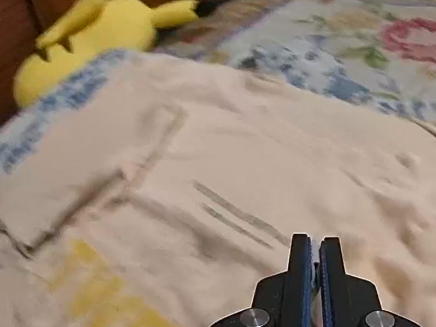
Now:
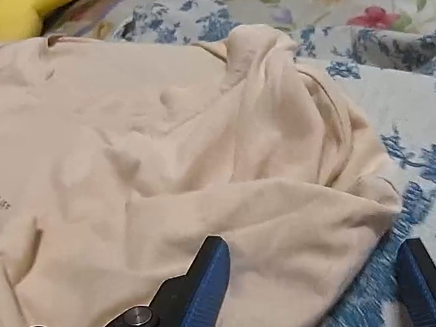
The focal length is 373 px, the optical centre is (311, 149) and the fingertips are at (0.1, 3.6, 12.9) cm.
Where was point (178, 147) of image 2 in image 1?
[431, 199]
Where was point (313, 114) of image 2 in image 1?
out of view
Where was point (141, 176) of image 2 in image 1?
[418, 216]
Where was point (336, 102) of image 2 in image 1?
out of view
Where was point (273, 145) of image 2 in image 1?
out of view
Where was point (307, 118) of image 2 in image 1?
out of view
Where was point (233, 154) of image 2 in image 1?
out of view
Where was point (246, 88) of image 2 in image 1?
out of view
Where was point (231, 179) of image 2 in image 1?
out of view
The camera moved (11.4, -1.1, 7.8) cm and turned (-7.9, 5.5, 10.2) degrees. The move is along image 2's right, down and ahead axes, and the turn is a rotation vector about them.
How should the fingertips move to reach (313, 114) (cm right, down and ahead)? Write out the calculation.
In image 1: out of view, so can't triangulate
Depth by eye: about 14.2 cm
Right of the camera = (x - centre x) * depth / focal length = (313 - 311) * 14.2 / 373 = 0.1 cm
Down from the camera = (y - centre y) * depth / focal length = (114 - 149) * 14.2 / 373 = -1.3 cm
Offset = (right, down, depth) - fingertips = (0.1, -1.3, 14.2) - (0.1, 3.6, 12.9) = (0.0, -4.9, 1.3) cm
Between the fingers? no
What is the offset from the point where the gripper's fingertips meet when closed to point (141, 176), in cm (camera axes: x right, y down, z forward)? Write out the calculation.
In image 1: (418, 216)
Lens distortion: too large to triangulate
Depth by eye: about 14.5 cm
Right of the camera: about -7.2 cm
Down from the camera: about 1.2 cm
Offset = (right, down, depth) - fingertips = (-7.2, 1.2, 14.5) - (0.1, 3.6, 12.9) = (-7.3, -2.4, 1.6) cm
Between the fingers? no
